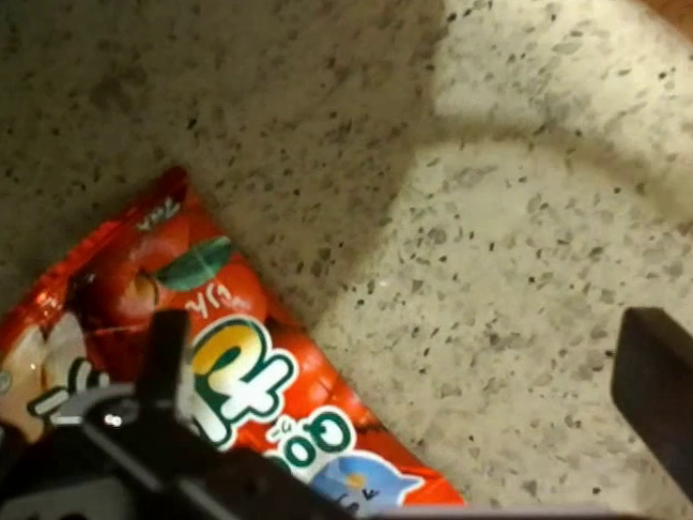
how far away is the red sachet located at (247, 360) from the camera in this shot
Tell me briefly.

Somewhere near 22.9 cm.

Not the pixel distance, the real one: how far is the point at (563, 403) from the red sachet located at (247, 360)? Tell me briefly.

Just about 9.5 cm.

What distance is there between the point at (181, 180) and the bench located at (536, 263)? Tell me briefly.

That's roughly 10.8 cm.

distance camera the point at (533, 223)
Tell me briefly.

Close to 23.4 cm.

Need depth of the bench located at (536, 263) from the camera. Tell me briefly.

23.6 cm, roughly.

In this image, which is closer: the point at (171, 341) or the point at (524, 432)? Tell me briefly.

The point at (171, 341) is closer to the camera.

